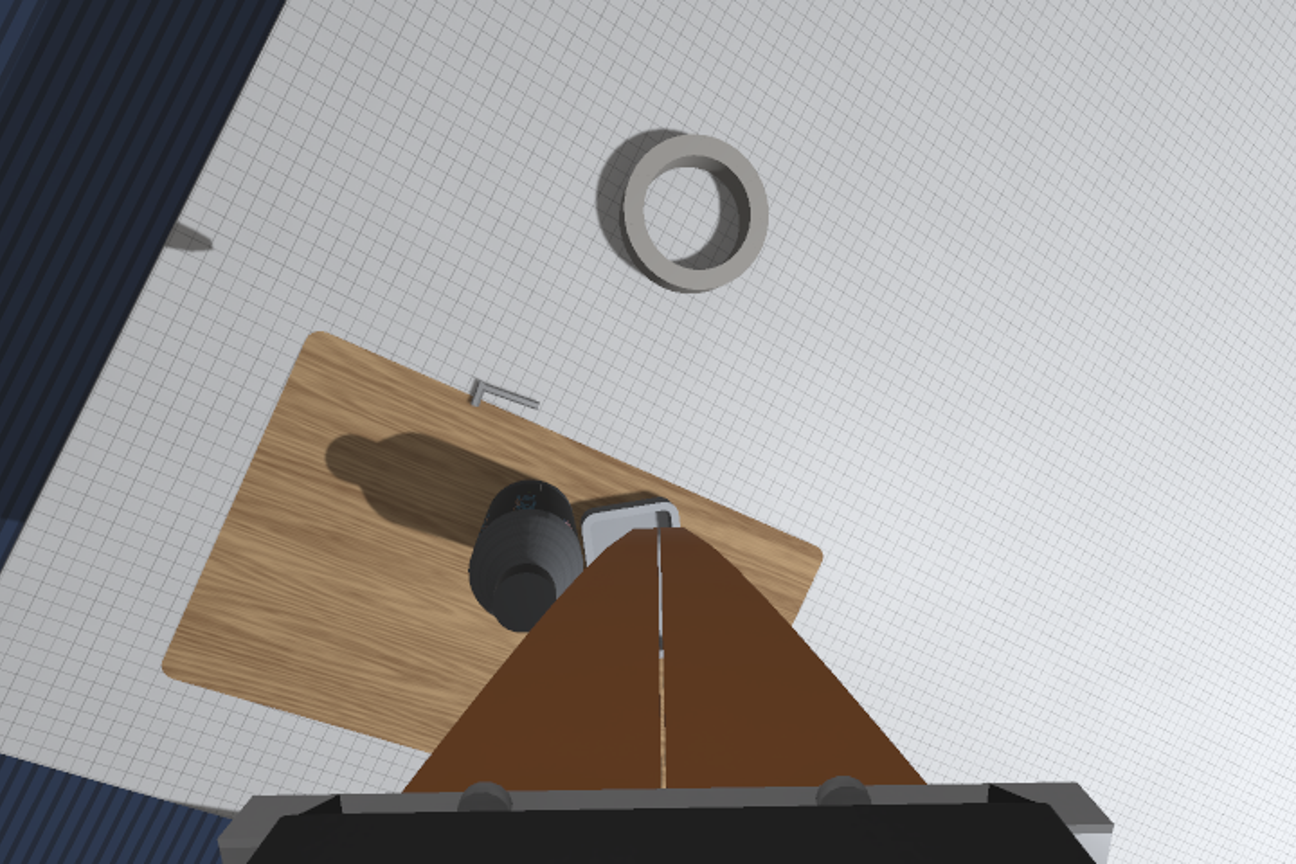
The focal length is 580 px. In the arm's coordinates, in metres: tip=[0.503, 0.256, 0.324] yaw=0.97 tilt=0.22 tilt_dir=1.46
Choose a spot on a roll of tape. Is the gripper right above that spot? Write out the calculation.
Roll of tape: pixel (729, 175)
Spot straight below the gripper: (582, 425)
Gap right in the image ≈ 0.107 m
Gap up in the image ≈ 0.174 m
Image right, in the arm's axes = (cos(yaw), sin(yaw)) = (cos(0.97), sin(0.97)) = (0.565, 0.825)
Image up, in the arm's axes = (-sin(yaw), cos(yaw)) = (-0.825, 0.565)
Move = gap right · image right + gap up · image up = 0.107 · (0.565, 0.825) + 0.174 · (-0.825, 0.565) = (-0.083, 0.187) m
New position = tip + move = (0.503, 0.256) + (-0.083, 0.187) = (0.420, 0.443) m
Distance to move = √((-0.083)² + 0.187²) = 0.205 m
Lined up (within 0.02 m)? 0.205 ≥ 0.02, so no
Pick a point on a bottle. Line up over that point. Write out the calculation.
Bottle: pixel (524, 553)
Spot straight below the gripper: (582, 425)
Gap right in the image ≈ -0.040 m
Gap up in the image ≈ -0.052 m
Image right, in the arm's axes = (cos(yaw), sin(yaw)) = (cos(0.97), sin(0.97)) = (0.565, 0.825)
Image up, in the arm's axes = (-sin(yaw), cos(yaw)) = (-0.825, 0.565)
Move = gap right · image right + gap up · image up = -0.040 · (0.565, 0.825) + (-0.052) · (-0.825, 0.565) = (0.020, -0.062) m
New position = tip + move = (0.503, 0.256) + (0.020, -0.062) = (0.523, 0.194) m
Distance to move = √(0.020² + (-0.062)²) = 0.065 m
Lined up to begin with (within 0.02 m)? 0.065 ≥ 0.02, so no
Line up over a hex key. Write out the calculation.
Hex key: pixel (501, 393)
Spot straight below the gripper: (582, 425)
Gap right in the image ≈ -0.056 m
Gap up in the image ≈ 0.026 m
Image right, in the arm's axes = (cos(yaw), sin(yaw)) = (cos(0.97), sin(0.97)) = (0.565, 0.825)
Image up, in the arm's axes = (-sin(yaw), cos(yaw)) = (-0.825, 0.565)
Move = gap right · image right + gap up · image up = -0.056 · (0.565, 0.825) + 0.026 · (-0.825, 0.565) = (-0.053, -0.032) m
New position = tip + move = (0.503, 0.256) + (-0.053, -0.032) = (0.450, 0.224) m
Distance to move = √((-0.053)² + (-0.032)²) = 0.062 m
Lined up to begin with (within 0.02 m)? 0.062 ≥ 0.02, so no
